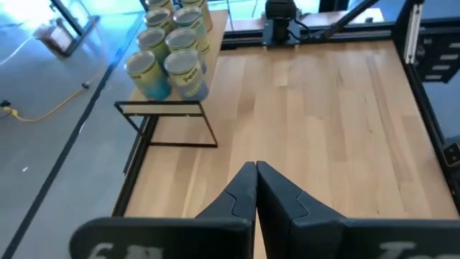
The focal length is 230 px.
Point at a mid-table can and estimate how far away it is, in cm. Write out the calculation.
Pixel: (159, 17)
Edge pixels: (146, 13), (174, 24)
Span in the image = sqrt((174 - 146)**2 + (24 - 13)**2) = 30 px
Physical span ~ 7.8 cm
Distance from the camera = focal length * physical span / span in the image = 230 * 7.8 / 30 = 59.8 cm
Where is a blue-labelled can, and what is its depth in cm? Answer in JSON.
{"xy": [151, 38], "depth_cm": 52.4}
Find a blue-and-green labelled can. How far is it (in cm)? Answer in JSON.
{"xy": [187, 18], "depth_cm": 54.3}
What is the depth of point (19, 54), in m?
2.73
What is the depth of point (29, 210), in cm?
155.6
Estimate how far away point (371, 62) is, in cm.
69.8
